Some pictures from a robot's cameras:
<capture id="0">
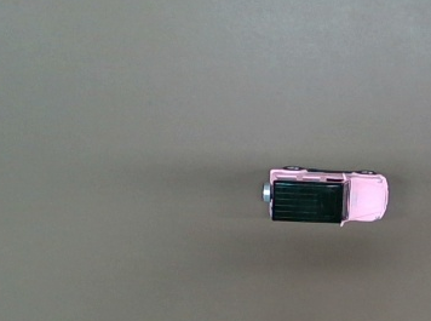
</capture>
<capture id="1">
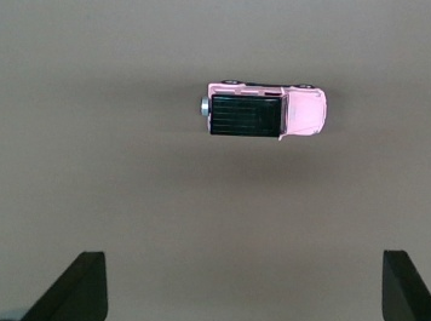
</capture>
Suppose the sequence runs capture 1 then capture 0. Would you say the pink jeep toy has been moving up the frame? No
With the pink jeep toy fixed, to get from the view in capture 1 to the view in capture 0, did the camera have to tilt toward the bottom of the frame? No
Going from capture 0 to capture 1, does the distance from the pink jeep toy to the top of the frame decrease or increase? Decrease
